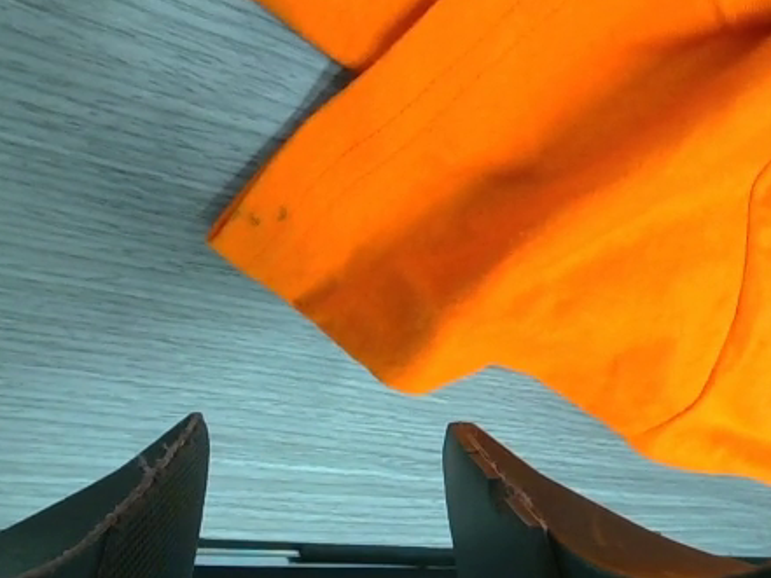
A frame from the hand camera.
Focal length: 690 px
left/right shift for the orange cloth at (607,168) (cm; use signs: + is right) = 7.5
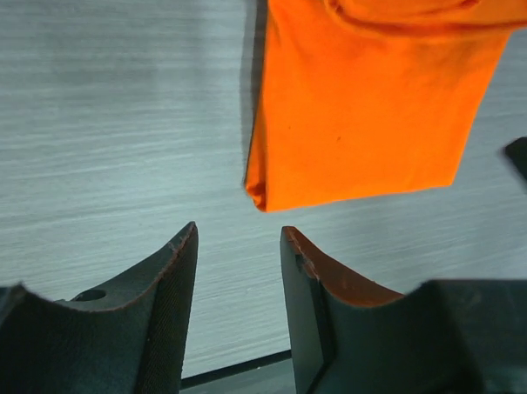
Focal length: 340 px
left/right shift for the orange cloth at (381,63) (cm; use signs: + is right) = 9.6
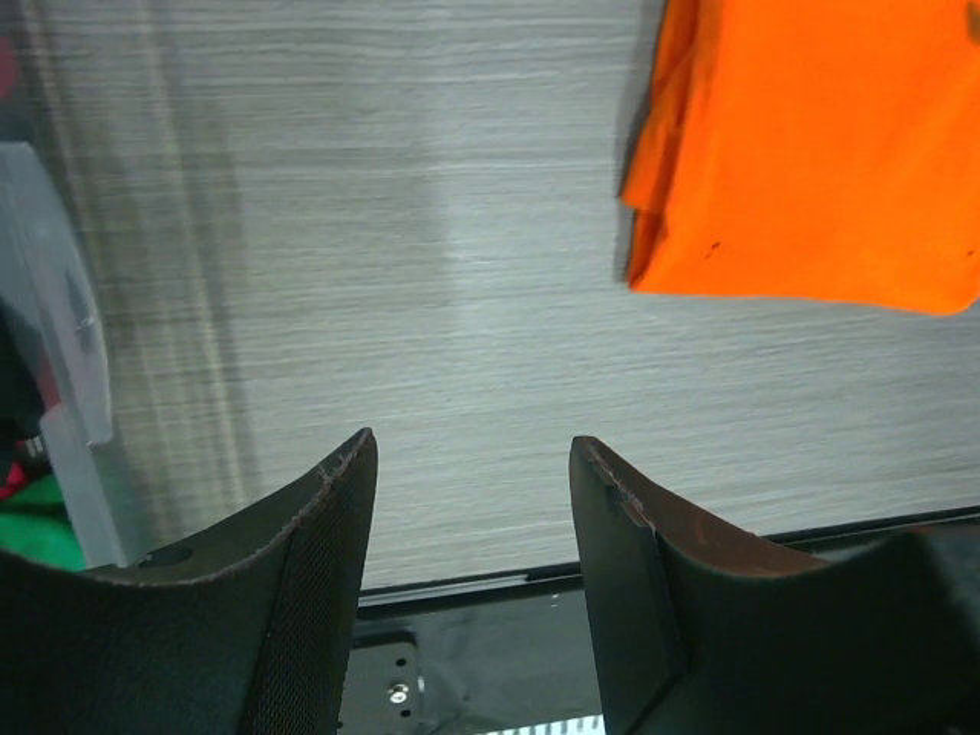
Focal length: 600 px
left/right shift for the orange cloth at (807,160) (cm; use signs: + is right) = 15.4
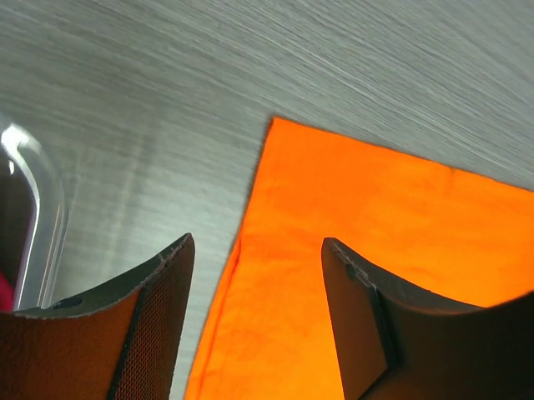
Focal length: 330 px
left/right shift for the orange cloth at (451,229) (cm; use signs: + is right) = 19.4
